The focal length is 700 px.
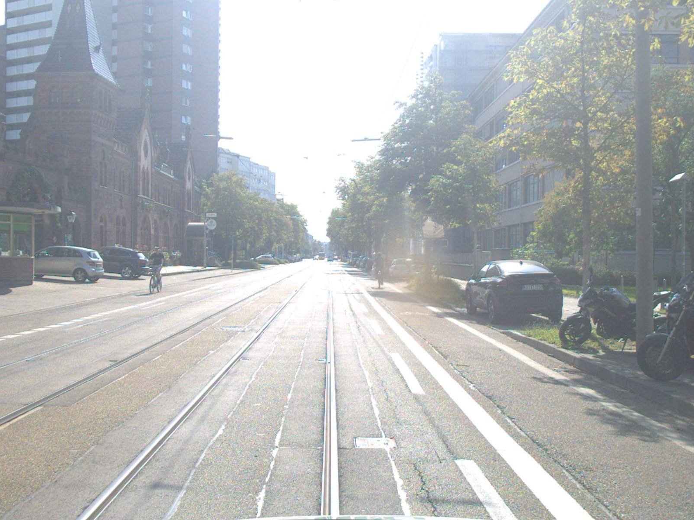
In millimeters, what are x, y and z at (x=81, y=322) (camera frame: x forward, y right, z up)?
(15976, -6102, -1372)

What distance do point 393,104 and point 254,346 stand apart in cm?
2878

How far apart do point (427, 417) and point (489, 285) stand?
452 inches

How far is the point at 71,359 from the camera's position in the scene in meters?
10.2

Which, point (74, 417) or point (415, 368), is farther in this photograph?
point (415, 368)

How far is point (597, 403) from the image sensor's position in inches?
310

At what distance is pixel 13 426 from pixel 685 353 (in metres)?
7.81

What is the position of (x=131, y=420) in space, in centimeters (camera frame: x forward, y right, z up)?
(632, -195, -139)

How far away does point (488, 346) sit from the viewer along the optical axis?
12.8m

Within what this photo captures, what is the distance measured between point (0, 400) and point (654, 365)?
790cm

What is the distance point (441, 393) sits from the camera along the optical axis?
8022mm

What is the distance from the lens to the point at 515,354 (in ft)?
38.8

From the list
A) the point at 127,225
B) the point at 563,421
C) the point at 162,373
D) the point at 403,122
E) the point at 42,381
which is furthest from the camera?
the point at 127,225

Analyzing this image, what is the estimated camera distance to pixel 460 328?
51.7 feet

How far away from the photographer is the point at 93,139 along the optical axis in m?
43.9

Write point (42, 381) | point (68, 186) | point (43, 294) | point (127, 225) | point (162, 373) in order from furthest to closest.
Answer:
point (127, 225)
point (68, 186)
point (43, 294)
point (162, 373)
point (42, 381)

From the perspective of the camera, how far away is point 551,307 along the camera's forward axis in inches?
693

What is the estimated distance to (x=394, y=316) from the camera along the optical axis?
18340 millimetres

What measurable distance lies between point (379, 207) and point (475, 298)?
41.7 meters

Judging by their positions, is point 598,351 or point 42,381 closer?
point 42,381

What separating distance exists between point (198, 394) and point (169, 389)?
402mm

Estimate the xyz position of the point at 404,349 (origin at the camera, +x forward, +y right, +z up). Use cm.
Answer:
(1184, 98, -143)

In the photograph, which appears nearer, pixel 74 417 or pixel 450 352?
pixel 74 417
